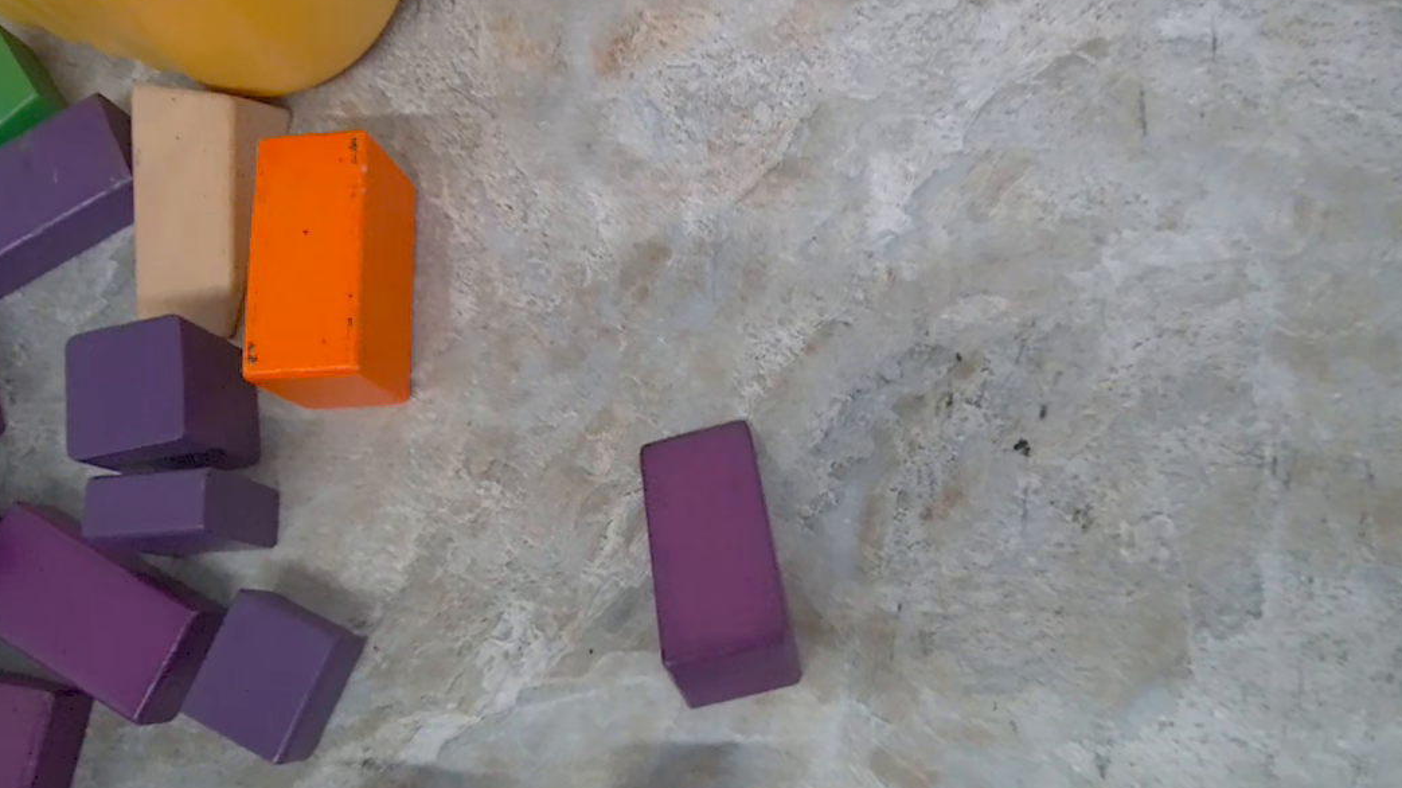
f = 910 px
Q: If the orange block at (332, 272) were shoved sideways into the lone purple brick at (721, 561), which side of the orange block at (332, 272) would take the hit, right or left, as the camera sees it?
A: right
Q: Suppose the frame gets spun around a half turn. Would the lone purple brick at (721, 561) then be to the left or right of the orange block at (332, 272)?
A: left
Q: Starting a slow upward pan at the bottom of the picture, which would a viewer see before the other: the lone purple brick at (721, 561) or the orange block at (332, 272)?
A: the lone purple brick
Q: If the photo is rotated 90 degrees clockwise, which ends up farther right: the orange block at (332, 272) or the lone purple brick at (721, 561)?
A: the orange block
